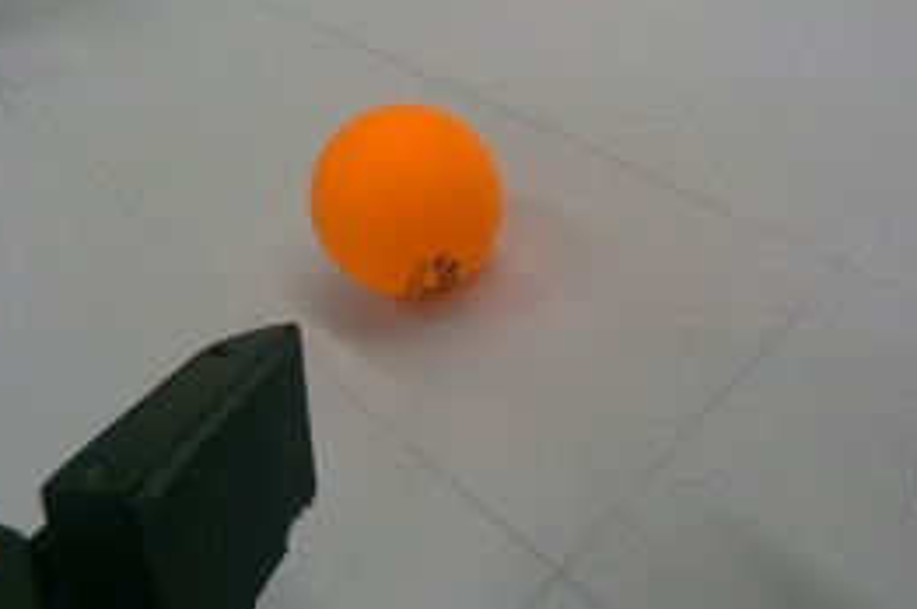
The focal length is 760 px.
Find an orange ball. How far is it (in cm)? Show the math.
Position in the image: (407, 194)
Opposite edges: (406, 106), (406, 295)
Span in pixels = 295 − 106 = 189 px
Actual span ≈ 3.8 cm
Depth = focal length × actual span / span in pixels = 760 × 3.8 / 189 = 15.3 cm
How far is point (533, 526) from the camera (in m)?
0.133
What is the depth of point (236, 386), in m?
0.078
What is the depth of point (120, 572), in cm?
6.2
